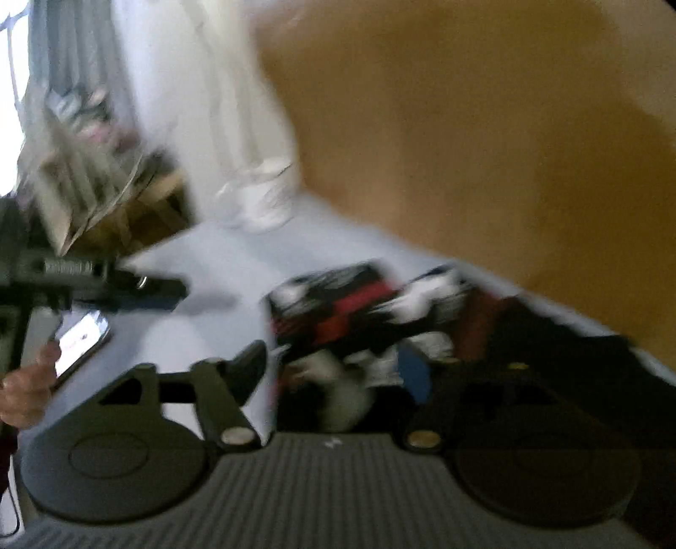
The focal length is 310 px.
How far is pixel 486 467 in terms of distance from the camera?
46 mm

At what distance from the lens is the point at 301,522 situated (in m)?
0.036

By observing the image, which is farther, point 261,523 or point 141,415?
point 141,415

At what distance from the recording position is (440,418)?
6.4 cm

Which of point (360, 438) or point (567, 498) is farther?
point (360, 438)

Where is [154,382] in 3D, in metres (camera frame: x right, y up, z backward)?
(-0.053, -0.029, -0.075)

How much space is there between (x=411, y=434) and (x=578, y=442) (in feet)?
0.124

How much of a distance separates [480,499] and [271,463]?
0.038 metres

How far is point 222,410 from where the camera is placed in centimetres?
6.7

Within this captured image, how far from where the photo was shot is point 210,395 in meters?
0.073

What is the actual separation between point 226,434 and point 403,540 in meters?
0.041

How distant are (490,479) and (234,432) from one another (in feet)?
0.168

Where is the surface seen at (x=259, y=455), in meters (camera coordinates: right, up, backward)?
(-0.015, -0.033, -0.052)

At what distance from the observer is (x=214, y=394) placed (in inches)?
2.94

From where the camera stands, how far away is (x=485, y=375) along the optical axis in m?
0.083

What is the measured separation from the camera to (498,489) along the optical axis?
40 millimetres

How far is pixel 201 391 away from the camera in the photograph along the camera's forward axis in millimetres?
75

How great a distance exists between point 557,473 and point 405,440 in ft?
0.106

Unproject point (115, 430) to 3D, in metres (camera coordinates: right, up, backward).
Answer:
(-0.049, -0.032, -0.049)
